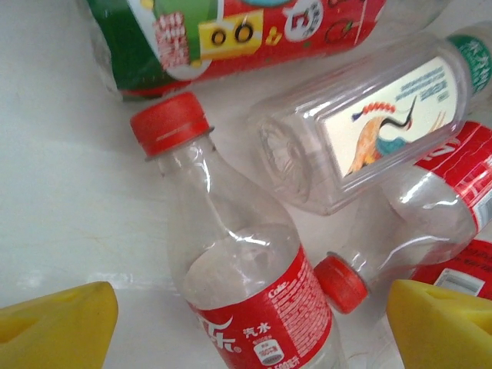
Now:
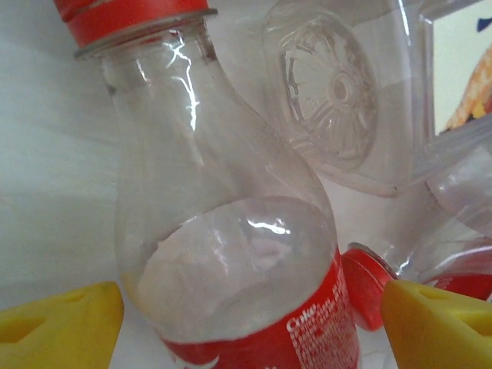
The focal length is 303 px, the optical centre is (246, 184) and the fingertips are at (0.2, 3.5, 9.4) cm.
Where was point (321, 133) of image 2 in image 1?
[289, 179]
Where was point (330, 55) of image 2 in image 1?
[282, 137]
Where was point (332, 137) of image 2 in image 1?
[295, 182]
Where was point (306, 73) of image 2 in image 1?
[275, 143]
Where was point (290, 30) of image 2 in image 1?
[257, 121]
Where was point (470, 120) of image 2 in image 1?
[364, 165]
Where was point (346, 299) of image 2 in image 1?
[312, 283]
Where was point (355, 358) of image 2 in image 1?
[327, 325]
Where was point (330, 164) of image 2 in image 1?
[297, 198]
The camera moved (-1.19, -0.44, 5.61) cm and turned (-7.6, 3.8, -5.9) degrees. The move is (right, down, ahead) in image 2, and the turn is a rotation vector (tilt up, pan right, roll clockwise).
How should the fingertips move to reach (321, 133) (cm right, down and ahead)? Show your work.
In image 1: (289, 179)
Lens distortion: small
Corrected for the turn = (289, 179) rotated by (7.6, -3.8, 5.9) degrees = (271, 142)
Shift in x = 271 - 321 = -50 px
Pixels from centre = 271 - 246 = 25 px
Depth = (focal length * move right - pixels from centre * move ahead) / shift = (303 * (-1.19) - 25 * 5.61) / (-50) = (-360.57 - 140.25) / (-50) = -500.82 / (-50) = 10.0 cm
Right of the camera = (x - centre x) * depth / focal length = (321 - 246) * 10.0 / 303 = 2.5 cm
Down from the camera = (y - centre y) * depth / focal length = (133 - 184) * 10.0 / 303 = -1.7 cm
From the fingertips = (right, down, depth) - fingertips = (2.5, -1.7, 10.0) - (0.2, 3.5, 9.4) = (2.3, -5.2, 0.6) cm
Would the fingertips close on that exact spot? no
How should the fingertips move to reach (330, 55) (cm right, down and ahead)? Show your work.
In image 1: (282, 137)
Lens distortion: small
Corrected for the turn = (282, 137) rotated by (7.6, -3.8, 5.9) degrees = (269, 98)
Shift in x = 269 - 330 = -61 px
Pixels from centre = 269 - 246 = 23 px
Depth = (focal length * move right - pixels from centre * move ahead) / shift = (303 * (-1.19) - 23 * 5.61) / (-61) = (-360.57 - 129.03) / (-61) = -489.6 / (-61) = 8.0 cm
Right of the camera = (x - centre x) * depth / focal length = (330 - 246) * 8.0 / 303 = 2.2 cm
Down from the camera = (y - centre y) * depth / focal length = (55 - 184) * 8.0 / 303 = -3.4 cm
From the fingertips = (right, down, depth) - fingertips = (2.2, -3.4, 8.0) - (0.2, 3.5, 9.4) = (2.0, -6.9, -1.4) cm
Would the fingertips close on that exact spot? no
